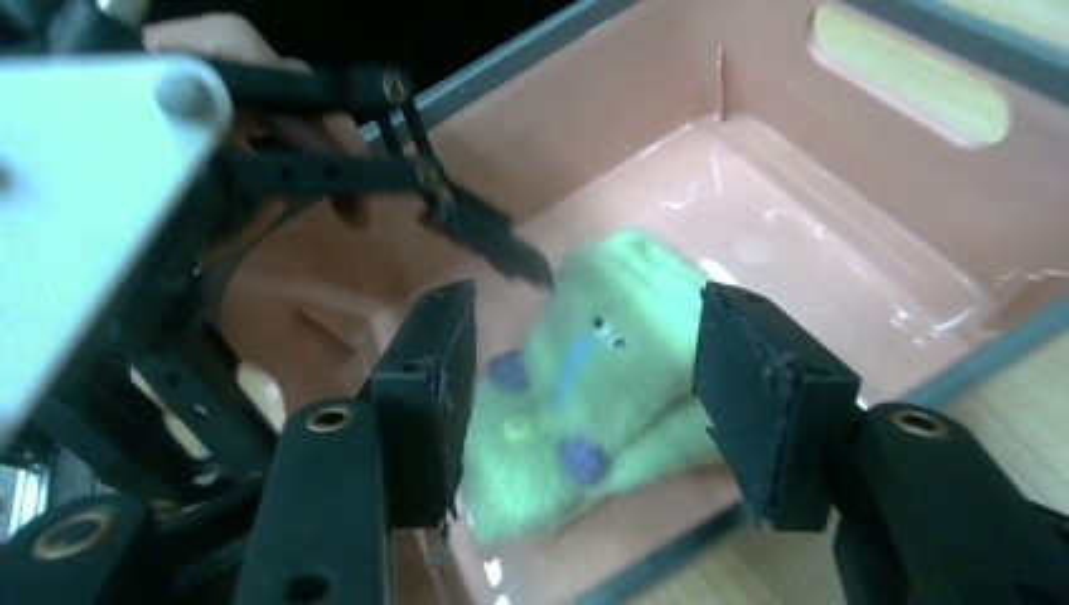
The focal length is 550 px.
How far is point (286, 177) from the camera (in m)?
0.13
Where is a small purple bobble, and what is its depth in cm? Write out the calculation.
Location: (583, 460)
Endpoints: (564, 441), (601, 479)
Size in the image = sqrt((601 - 564)**2 + (479 - 441)**2) = 53 px
Physical size ~ 1.7 cm
Distance = focal length * physical size / size in the image = 550 * 1.7 / 53 = 17.6 cm
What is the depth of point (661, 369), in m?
0.18
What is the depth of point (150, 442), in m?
0.12
